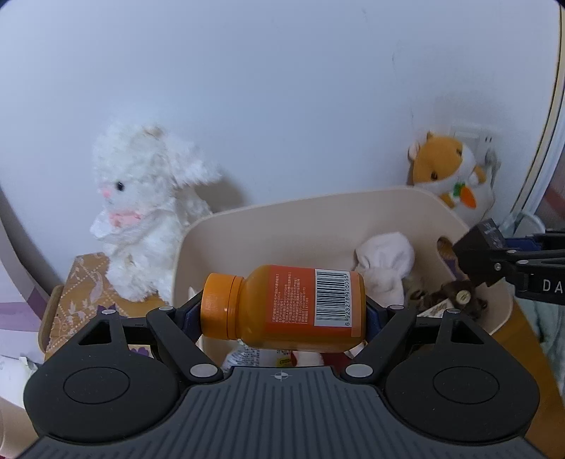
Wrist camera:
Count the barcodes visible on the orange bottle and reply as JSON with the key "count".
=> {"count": 1}
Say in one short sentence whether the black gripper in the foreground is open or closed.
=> The gripper is closed around an orange bottle.
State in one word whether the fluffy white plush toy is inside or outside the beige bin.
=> Outside
What's the z-distance of pixel [223, 118] from the camera, in mm? Tell me briefly.
=> Looks like 299 millimetres.
What's the z-distance of the orange bottle at pixel [286, 307] from the camera, in mm? Tell me briefly.
=> Roughly 109 millimetres from the viewpoint.
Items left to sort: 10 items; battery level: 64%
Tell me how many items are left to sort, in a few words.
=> 10 items left
